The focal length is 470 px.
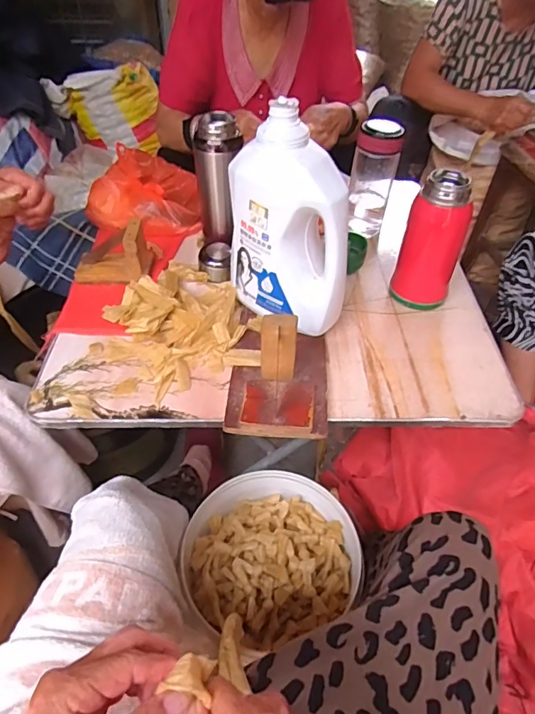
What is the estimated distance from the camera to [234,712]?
10.20 inches

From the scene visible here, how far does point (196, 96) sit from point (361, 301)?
0.704m

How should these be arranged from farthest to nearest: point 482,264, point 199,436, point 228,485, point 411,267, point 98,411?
point 482,264 > point 199,436 > point 228,485 > point 411,267 > point 98,411

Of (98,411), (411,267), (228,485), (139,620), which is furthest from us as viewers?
(228,485)

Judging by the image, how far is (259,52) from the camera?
110.1 cm

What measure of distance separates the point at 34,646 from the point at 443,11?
5.315ft

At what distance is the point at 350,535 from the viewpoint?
0.722 m

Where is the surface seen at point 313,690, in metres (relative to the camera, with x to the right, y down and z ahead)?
(0.041, 0.291, 0.413)

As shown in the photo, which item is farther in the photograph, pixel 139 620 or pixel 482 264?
pixel 482 264

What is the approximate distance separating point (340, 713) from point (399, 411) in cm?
30.6

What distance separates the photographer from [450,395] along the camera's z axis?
58.2 cm

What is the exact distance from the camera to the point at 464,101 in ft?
4.201

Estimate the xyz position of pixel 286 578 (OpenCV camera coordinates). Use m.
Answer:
(0.028, 0.327, 0.699)

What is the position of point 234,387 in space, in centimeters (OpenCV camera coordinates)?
(-4.0, 3.8, 58.0)

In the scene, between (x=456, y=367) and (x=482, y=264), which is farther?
(x=482, y=264)

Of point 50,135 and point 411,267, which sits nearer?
point 411,267

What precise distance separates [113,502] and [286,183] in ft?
1.361

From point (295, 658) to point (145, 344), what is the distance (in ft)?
1.334

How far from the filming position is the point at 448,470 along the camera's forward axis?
0.898 meters

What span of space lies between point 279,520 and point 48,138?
1659 mm

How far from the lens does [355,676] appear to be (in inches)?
16.20

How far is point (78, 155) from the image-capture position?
67.64 inches

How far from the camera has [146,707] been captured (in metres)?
0.257
